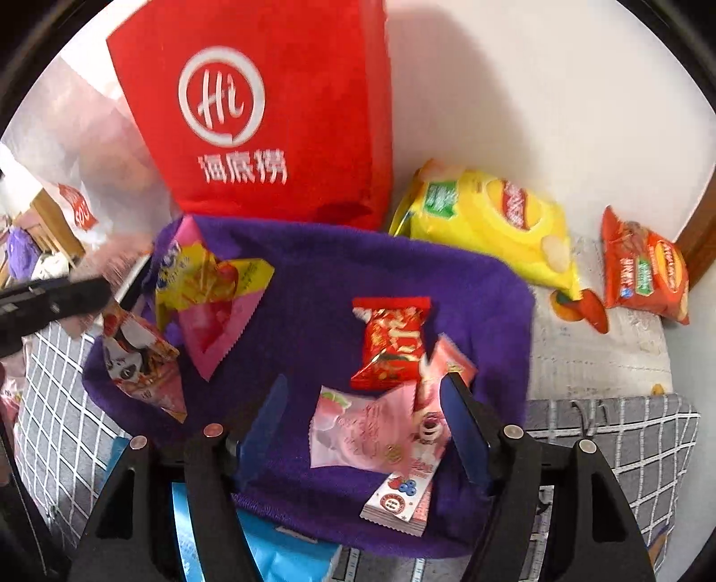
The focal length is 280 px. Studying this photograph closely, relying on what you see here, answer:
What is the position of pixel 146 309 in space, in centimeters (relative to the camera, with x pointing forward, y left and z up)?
(21.4, 21.9, -0.4)

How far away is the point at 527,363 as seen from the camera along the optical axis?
0.511 feet

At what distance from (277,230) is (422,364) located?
0.535 feet

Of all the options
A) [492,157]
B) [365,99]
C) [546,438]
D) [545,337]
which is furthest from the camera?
[492,157]

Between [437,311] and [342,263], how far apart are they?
87mm

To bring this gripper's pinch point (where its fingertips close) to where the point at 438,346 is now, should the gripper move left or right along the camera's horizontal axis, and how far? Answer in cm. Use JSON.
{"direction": "right", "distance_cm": 4.5}

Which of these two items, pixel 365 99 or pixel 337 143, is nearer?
pixel 365 99

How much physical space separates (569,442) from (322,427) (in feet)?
0.59

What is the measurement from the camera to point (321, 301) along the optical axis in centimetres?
21.5

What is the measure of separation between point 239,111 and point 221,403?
0.691 ft

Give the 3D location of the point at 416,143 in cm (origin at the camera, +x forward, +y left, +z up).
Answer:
(25.4, -5.6, 17.1)

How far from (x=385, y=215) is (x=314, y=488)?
0.718ft

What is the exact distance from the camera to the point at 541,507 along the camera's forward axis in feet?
0.39

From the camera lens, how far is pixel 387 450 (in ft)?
0.45

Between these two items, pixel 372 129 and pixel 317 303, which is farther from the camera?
pixel 317 303

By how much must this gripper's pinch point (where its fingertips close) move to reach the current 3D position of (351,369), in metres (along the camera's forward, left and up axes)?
(0.056, 0.009, -0.008)

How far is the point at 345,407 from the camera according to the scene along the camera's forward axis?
0.15m

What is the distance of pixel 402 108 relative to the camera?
224 millimetres

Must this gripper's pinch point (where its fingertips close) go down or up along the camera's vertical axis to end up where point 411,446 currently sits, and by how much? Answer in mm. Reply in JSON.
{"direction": "down", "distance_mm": 42}

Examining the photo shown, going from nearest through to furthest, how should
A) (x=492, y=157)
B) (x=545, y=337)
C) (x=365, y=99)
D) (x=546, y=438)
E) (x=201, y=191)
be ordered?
(x=365, y=99) → (x=546, y=438) → (x=545, y=337) → (x=201, y=191) → (x=492, y=157)

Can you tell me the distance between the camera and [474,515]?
0.11 meters

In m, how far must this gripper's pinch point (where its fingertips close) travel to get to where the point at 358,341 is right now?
0.07

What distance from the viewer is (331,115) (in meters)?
0.14

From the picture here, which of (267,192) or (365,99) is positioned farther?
(267,192)

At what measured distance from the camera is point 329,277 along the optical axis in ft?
0.74

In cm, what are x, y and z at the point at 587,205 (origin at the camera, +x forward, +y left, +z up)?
(23.9, -27.5, 12.2)

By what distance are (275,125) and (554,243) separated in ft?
0.83
